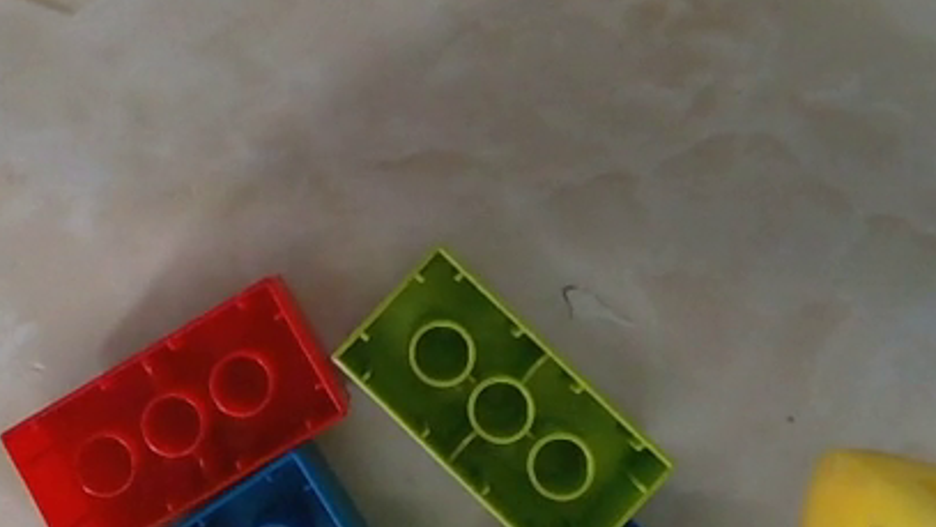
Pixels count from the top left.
Query: Does the red brick measure wider than 0.7 in across?
A) Yes
B) No
Result: A) Yes
Query: How far from the camera would you say the red brick is?
A) 7 in
B) 14 in
Result: A) 7 in
